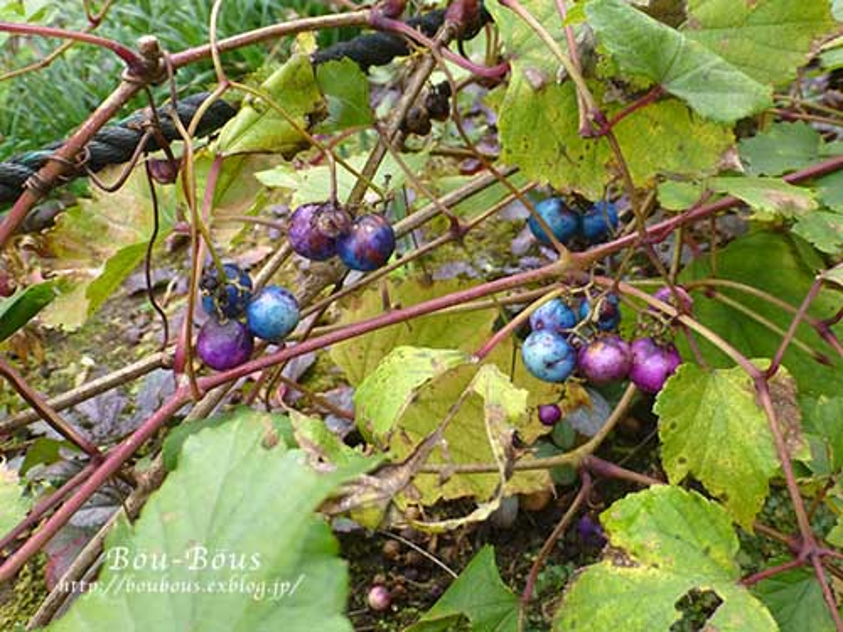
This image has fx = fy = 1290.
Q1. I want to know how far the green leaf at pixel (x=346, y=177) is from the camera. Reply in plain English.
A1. Relative to the camera, the green leaf at pixel (x=346, y=177) sits at a depth of 24.2 cm.

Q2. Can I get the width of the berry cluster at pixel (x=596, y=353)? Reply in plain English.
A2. For the berry cluster at pixel (x=596, y=353), the width is 2.3 cm.

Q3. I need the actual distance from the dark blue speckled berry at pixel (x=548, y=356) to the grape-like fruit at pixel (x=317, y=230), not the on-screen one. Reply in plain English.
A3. The Euclidean distance from the dark blue speckled berry at pixel (x=548, y=356) to the grape-like fruit at pixel (x=317, y=230) measures 3.9 cm.

